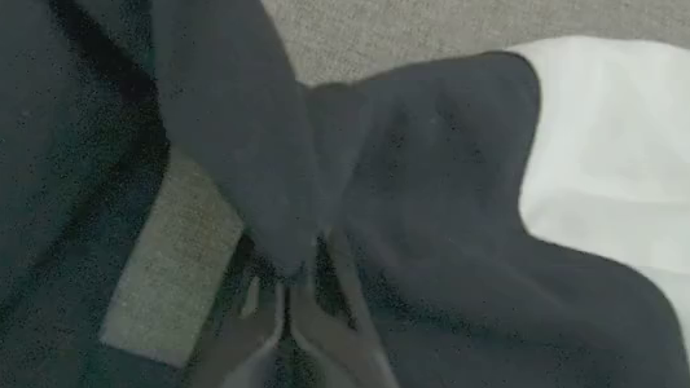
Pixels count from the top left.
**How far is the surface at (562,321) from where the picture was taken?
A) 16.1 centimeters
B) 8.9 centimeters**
A) 16.1 centimeters

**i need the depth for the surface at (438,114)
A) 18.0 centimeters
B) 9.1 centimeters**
A) 18.0 centimeters

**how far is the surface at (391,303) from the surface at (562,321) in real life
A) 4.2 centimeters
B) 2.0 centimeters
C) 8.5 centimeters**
A) 4.2 centimeters

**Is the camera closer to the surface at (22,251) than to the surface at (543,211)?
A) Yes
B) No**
A) Yes

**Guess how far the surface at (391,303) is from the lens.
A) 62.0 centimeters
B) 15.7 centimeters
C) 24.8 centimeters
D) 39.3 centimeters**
B) 15.7 centimeters

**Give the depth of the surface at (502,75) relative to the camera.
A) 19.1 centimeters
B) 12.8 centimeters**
A) 19.1 centimeters

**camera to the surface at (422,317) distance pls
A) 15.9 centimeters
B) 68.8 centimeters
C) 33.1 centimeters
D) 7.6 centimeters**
A) 15.9 centimeters

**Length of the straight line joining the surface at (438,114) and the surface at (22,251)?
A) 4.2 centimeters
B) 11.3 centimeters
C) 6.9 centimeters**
B) 11.3 centimeters

